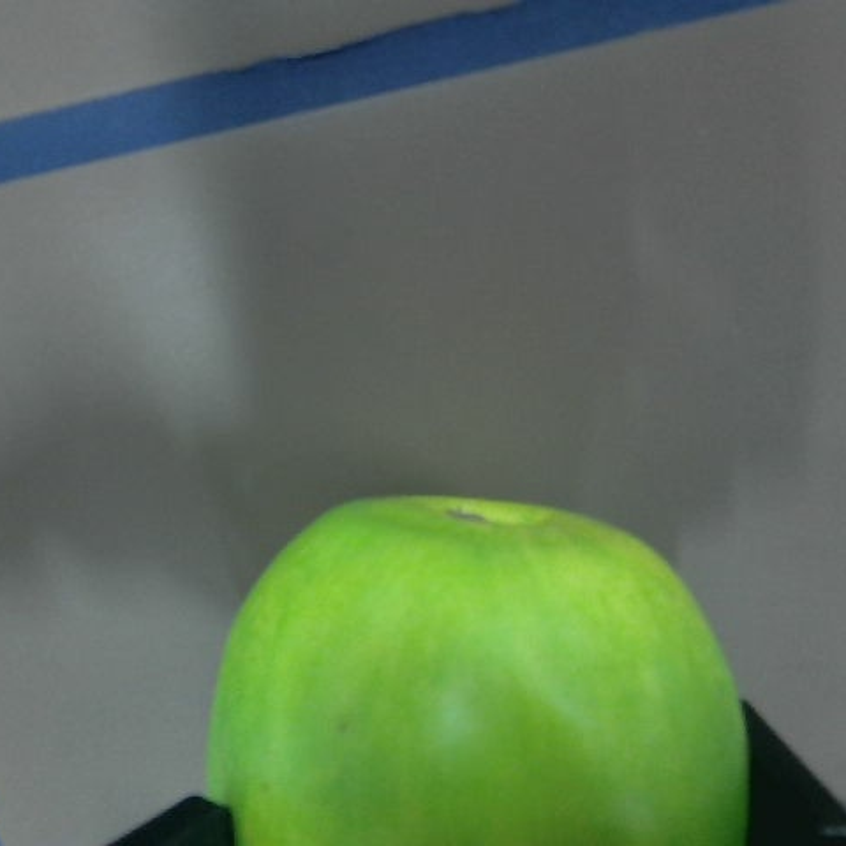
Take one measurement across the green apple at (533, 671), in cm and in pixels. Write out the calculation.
Physical size ≈ 9.0 cm
Endpoints: (221, 671), (728, 671)
Apparent size = 728 - 221 = 507 px
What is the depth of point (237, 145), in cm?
13.9
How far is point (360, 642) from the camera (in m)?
0.130
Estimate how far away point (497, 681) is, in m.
0.123
